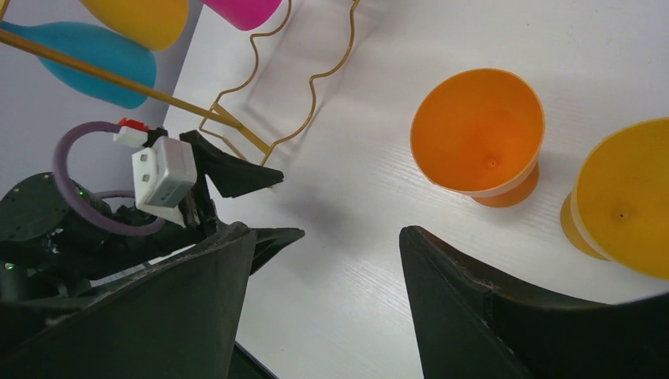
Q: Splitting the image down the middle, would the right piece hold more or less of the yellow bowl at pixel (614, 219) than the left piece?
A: More
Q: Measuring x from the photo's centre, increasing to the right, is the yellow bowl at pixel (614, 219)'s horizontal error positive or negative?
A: Positive
